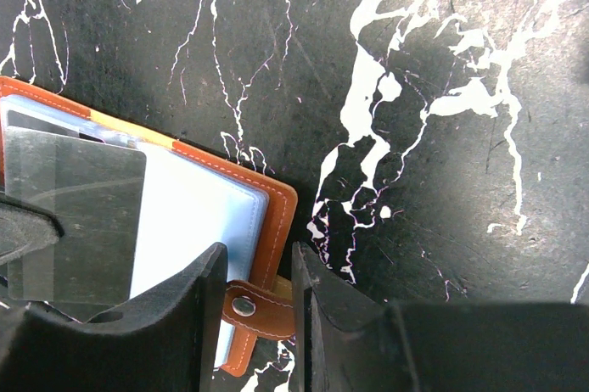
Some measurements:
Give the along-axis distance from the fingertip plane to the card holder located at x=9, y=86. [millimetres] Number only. 78
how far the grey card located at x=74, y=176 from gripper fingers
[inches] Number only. 3.4
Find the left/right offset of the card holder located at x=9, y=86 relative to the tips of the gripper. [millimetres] left 121
